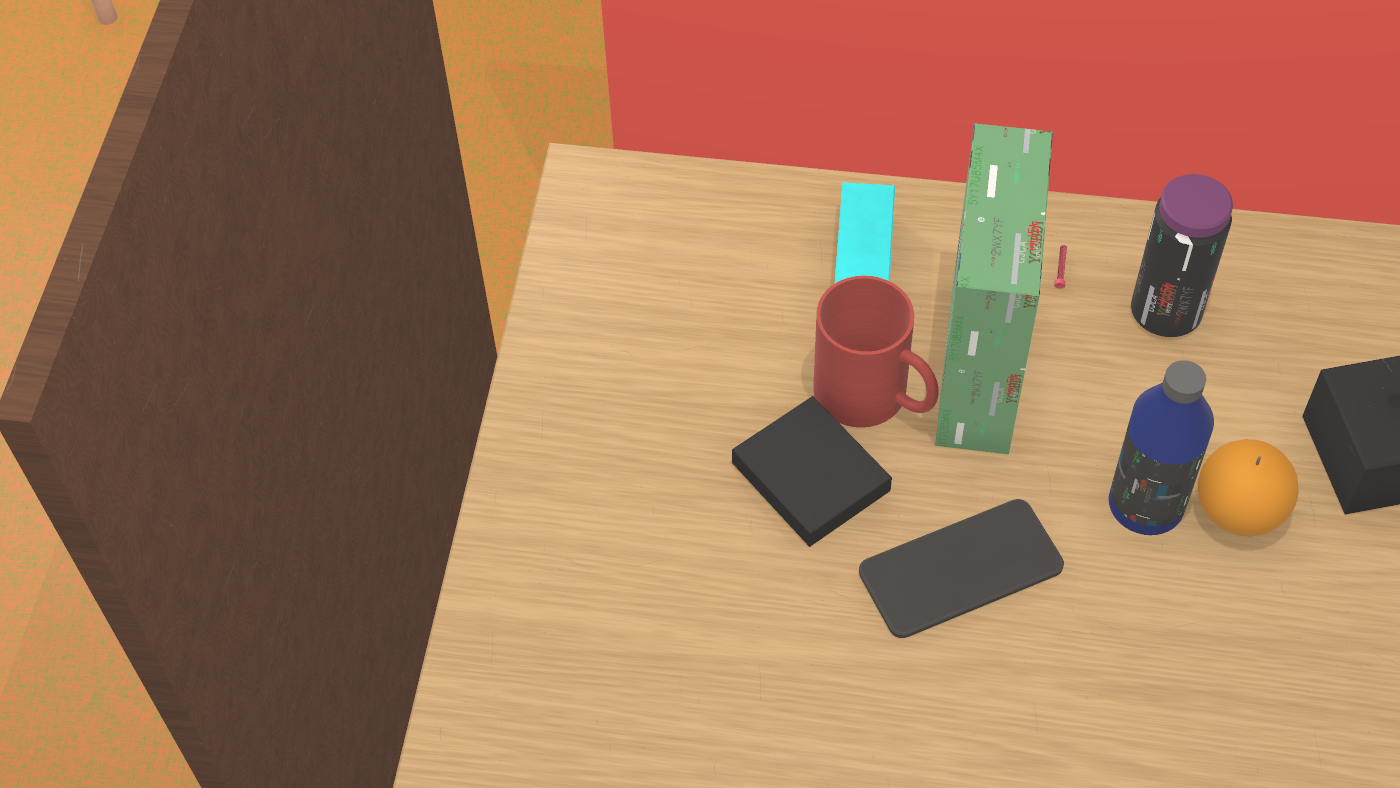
The bottle seen at (x=1162, y=452) sits 1.55 m from the camera.
Taking depth into account, the bolt seen at (x=1061, y=268) and the jar seen at (x=1182, y=255) are 0.15 m apart.
Of point (x=993, y=186) and point (x=473, y=96), the lower depth value goes to point (x=993, y=186).
Point (x=1326, y=429) and the box seen at (x=811, y=470) are 0.42 m apart.
Relative to the camera, the box seen at (x=811, y=470) sits at a depth of 1.66 m.
